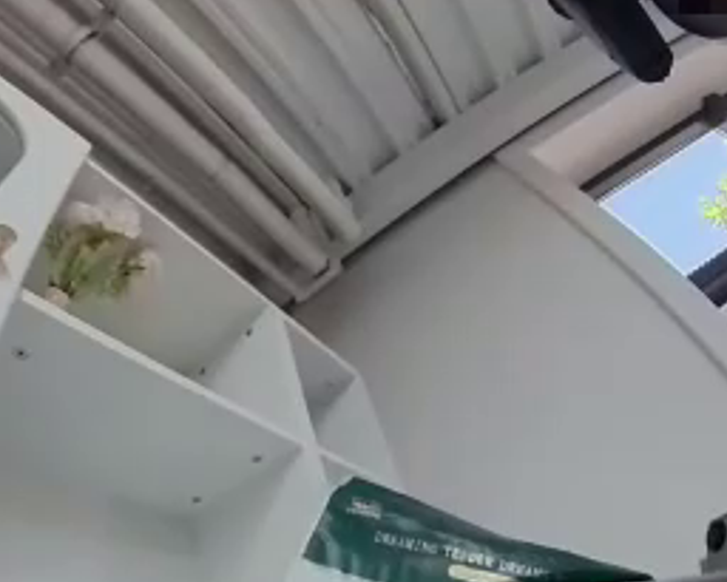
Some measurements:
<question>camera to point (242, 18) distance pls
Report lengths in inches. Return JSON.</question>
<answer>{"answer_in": 55.3}</answer>
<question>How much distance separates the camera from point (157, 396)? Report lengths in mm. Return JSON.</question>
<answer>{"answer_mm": 421}</answer>
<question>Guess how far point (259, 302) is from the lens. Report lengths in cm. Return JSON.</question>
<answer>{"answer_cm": 79.9}</answer>
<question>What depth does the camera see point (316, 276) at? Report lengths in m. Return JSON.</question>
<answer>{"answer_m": 1.604}</answer>
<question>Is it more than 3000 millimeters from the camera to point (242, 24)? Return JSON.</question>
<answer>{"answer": false}</answer>
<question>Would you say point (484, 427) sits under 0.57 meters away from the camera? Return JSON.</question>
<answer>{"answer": false}</answer>
